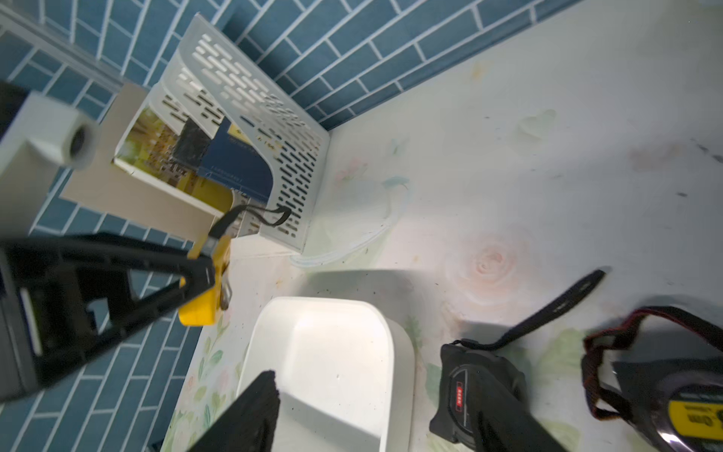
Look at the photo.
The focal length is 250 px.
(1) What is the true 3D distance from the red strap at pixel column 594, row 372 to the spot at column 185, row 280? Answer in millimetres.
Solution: roughly 276 millimetres
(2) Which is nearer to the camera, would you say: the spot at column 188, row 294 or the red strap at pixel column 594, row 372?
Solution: Going with the spot at column 188, row 294.
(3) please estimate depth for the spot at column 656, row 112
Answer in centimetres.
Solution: I'd estimate 22.6 centimetres.
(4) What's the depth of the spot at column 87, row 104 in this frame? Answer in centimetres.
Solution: Roughly 56.3 centimetres from the viewpoint.
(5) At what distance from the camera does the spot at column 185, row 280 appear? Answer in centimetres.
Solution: The spot at column 185, row 280 sits about 14.4 centimetres away.
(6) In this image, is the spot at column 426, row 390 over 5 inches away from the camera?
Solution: Yes
